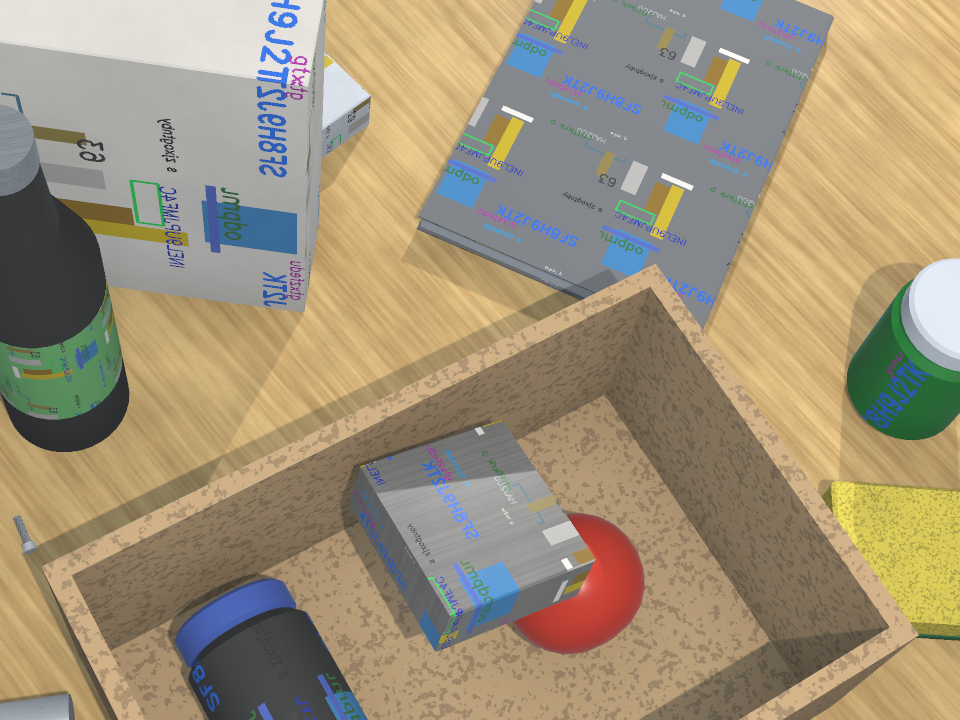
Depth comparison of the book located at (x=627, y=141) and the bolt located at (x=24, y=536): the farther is the book.
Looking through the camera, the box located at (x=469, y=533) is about twenty-seven inches away.
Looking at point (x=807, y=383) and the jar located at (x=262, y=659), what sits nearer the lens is the jar located at (x=262, y=659).
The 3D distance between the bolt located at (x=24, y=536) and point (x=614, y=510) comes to eleven inches.
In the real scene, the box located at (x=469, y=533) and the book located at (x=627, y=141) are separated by twelve inches, point to point.
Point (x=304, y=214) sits twenty-nine inches from the camera.
